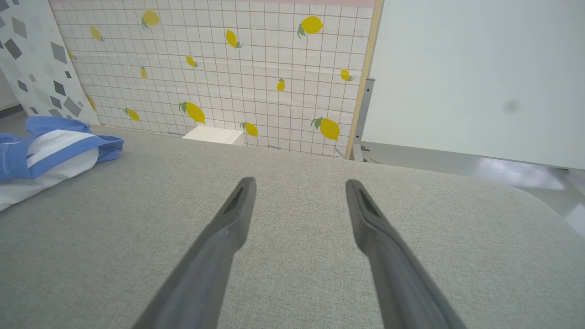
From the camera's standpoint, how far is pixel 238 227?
84 mm

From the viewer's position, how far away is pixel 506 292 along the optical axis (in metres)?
0.226

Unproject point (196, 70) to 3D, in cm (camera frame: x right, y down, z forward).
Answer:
(-37.9, -37.0, 88.9)

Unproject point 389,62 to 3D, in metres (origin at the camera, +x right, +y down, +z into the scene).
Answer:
(0.392, -0.406, 0.902)

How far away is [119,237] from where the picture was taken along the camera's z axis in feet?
0.827

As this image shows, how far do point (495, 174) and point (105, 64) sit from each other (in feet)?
6.131

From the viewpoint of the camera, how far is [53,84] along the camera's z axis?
107.3cm

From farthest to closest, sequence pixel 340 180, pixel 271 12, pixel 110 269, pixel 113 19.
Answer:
pixel 113 19
pixel 271 12
pixel 340 180
pixel 110 269

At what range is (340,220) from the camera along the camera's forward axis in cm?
28.9

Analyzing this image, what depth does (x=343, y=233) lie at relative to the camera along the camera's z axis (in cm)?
27.1

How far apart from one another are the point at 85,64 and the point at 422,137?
156.4cm

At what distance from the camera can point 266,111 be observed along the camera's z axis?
92.9cm

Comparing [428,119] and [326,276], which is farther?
[428,119]

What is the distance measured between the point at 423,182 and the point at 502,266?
16.1 centimetres

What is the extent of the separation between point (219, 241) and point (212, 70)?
937mm

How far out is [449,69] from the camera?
87.1 centimetres

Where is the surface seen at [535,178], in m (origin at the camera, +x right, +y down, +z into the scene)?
(1.188, 0.072, 1.051)

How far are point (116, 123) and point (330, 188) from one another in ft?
4.107

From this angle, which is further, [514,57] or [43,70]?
[43,70]

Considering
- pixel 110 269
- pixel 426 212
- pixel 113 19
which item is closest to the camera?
pixel 110 269

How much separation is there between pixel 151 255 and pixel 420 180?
41.0 cm

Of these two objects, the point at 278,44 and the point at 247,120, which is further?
the point at 247,120

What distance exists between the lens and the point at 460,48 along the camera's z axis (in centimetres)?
82.5
